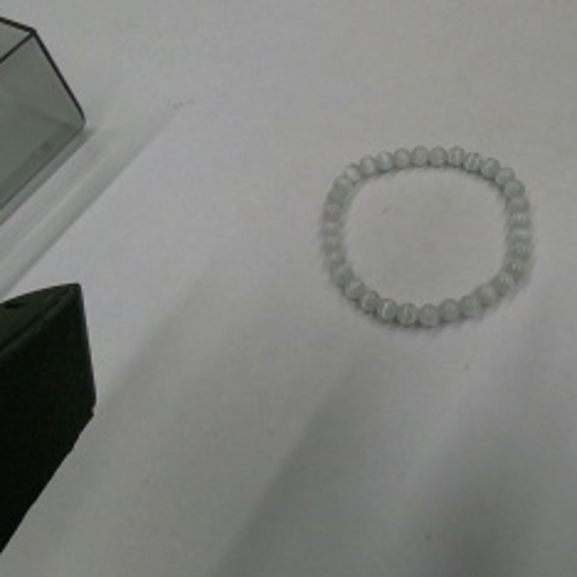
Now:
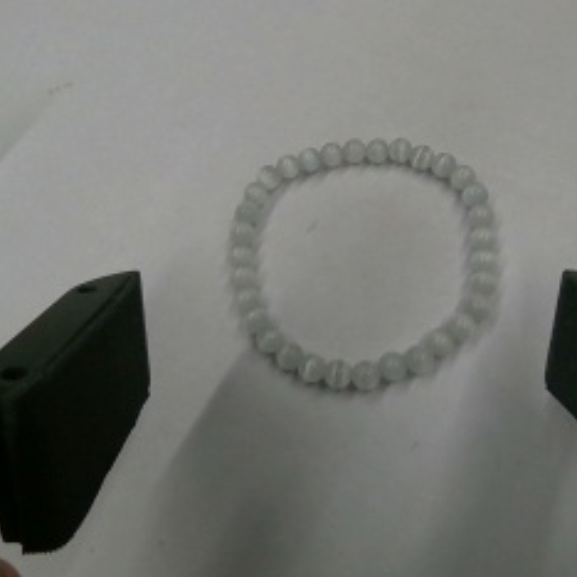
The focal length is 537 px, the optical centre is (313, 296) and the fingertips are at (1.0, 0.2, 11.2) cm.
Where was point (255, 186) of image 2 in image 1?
[342, 177]
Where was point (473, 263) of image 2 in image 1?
[512, 237]
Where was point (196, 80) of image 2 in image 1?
[294, 99]
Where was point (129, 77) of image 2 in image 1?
[239, 96]
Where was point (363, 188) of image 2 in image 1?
[426, 183]
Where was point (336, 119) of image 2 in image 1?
[405, 131]
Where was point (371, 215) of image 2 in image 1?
[432, 202]
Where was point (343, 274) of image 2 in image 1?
[411, 244]
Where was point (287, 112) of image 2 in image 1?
[366, 125]
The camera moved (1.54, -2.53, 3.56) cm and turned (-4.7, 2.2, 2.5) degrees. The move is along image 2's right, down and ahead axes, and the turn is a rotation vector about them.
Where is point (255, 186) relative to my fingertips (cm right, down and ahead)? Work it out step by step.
Match in image 1: (342, 177)
Lens distortion: small
Without the rotation = (342, 177) rotated by (4.7, -2.2, -2.5) degrees = (315, 129)
Disparity in x = 315 - 255 = 60 px
Pixels from centre = 315 - 313 = 2 px
Depth = (focal length · move right - pixels from centre · move ahead) / disparity = (537 · 1.54 - 2 · 3.56) / 60 = (826.98 - 7.12) / 60 = 819.86 / 60 = 13.7 cm
Right of the camera = (x - centre x) · depth / focal length = (255 - 313) · 13.7 / 537 = -1.5 cm
Down from the camera = (y - centre y) · depth / focal length = (186 - 296) · 13.7 / 537 = -2.8 cm
From the fingertips = (right, down, depth) - fingertips = (-1.5, -2.8, 13.7) - (1.0, 0.2, 11.2) = (-2.5, -3.0, 2.5) cm
Is that point where the fingertips would close? no
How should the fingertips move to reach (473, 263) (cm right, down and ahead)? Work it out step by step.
Match in image 1: (512, 237)
Lens distortion: small
Without the rotation = (512, 237) rotated by (4.7, -2.2, -2.5) degrees = (488, 185)
Disparity in y = 185 - 263 = -78 px
Pixels from centre = 185 - 296 = -111 px
Depth = (focal length · move down - pixels from centre · move ahead) / disparity = (537 · (-2.53) - (-111) · 3.56) / (-78) = (-1358.61 - (-395.16)) / (-78) = -963.45 / (-78) = 12.4 cm
Right of the camera = (x - centre x) · depth / focal length = (473 - 313) · 12.4 / 537 = 3.7 cm
Down from the camera = (y - centre y) · depth / focal length = (263 - 296) · 12.4 / 537 = -0.8 cm
From the fingertips = (right, down, depth) - fingertips = (3.7, -0.8, 12.4) - (1.0, 0.2, 11.2) = (2.7, -1.0, 1.2) cm
Is that point where the fingertips would close? maybe
